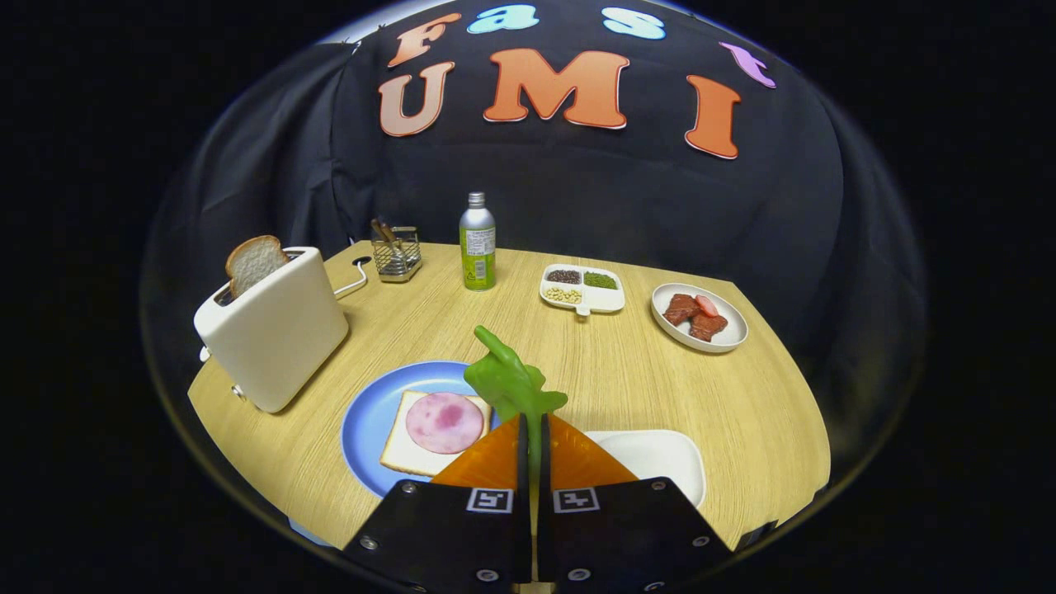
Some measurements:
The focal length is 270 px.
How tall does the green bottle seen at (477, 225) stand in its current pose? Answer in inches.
7.1
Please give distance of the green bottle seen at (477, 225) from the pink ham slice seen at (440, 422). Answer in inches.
13.5
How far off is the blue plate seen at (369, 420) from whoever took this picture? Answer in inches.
8.7
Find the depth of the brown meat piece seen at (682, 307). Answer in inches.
17.4
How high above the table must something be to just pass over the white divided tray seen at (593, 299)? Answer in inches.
0.8
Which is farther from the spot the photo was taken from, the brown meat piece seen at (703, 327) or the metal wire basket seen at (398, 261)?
metal wire basket
